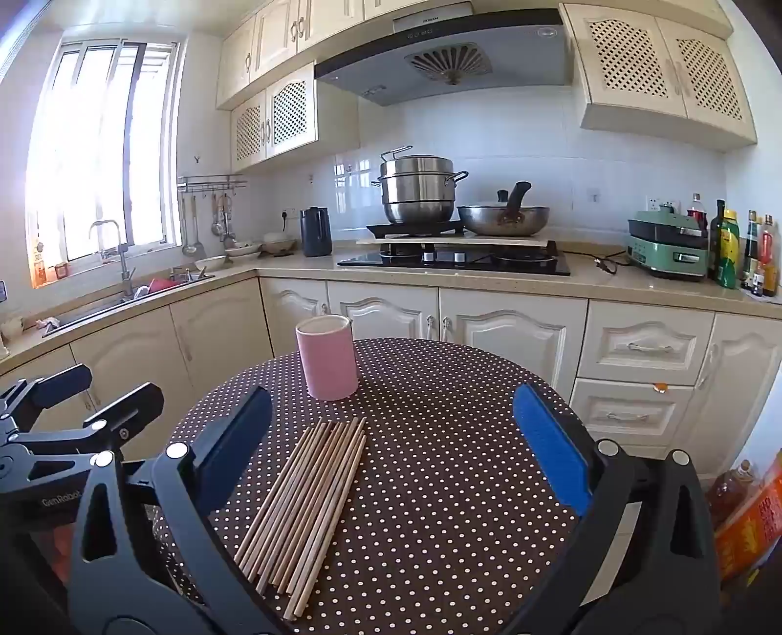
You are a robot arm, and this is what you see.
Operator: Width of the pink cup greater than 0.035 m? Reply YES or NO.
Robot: YES
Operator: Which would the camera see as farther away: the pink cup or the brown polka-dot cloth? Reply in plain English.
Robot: I'd go with the pink cup.
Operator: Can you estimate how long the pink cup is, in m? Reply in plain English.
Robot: Somewhere around 0.135 m.
